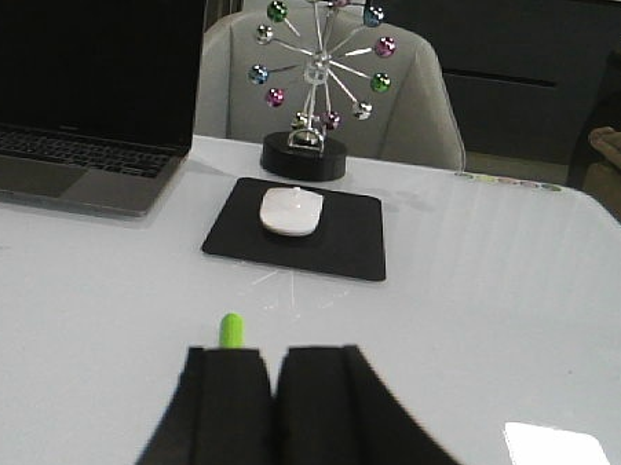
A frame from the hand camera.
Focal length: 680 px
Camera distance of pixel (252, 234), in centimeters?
63.3
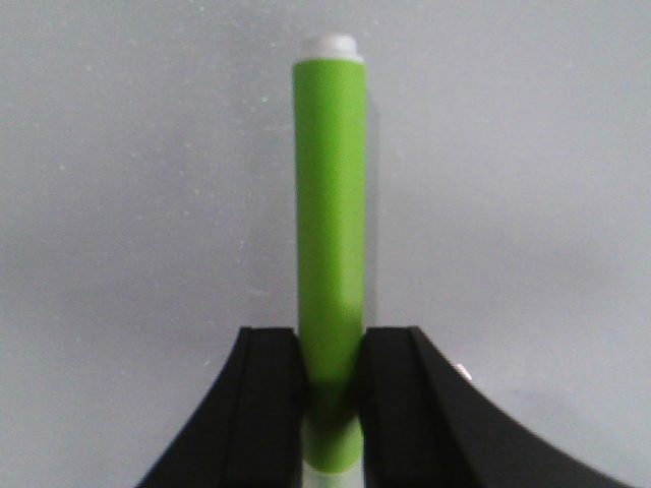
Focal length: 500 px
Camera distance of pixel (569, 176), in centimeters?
13.5
